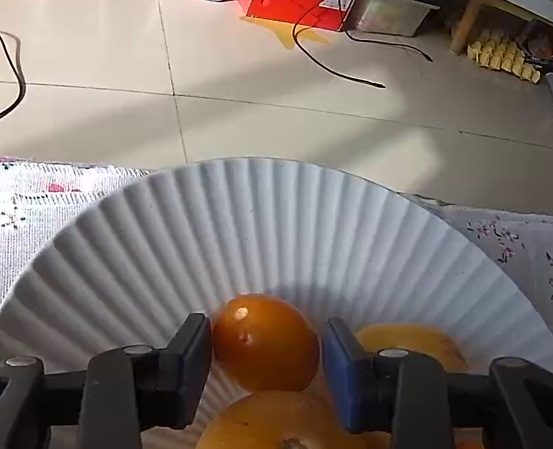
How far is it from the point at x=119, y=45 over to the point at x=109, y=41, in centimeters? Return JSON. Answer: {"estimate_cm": 1.8}
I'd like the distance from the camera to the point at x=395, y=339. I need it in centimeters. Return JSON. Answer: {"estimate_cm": 16.1}
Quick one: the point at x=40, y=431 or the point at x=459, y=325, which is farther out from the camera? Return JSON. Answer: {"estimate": "point at x=459, y=325"}
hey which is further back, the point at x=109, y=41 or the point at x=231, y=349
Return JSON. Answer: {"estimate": "point at x=109, y=41"}
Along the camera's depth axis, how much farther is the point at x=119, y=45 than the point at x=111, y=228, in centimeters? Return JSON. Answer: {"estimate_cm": 64.7}
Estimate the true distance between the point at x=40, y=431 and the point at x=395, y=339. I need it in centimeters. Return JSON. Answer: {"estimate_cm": 11.1}
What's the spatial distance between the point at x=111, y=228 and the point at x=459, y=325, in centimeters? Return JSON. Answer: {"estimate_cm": 13.2}
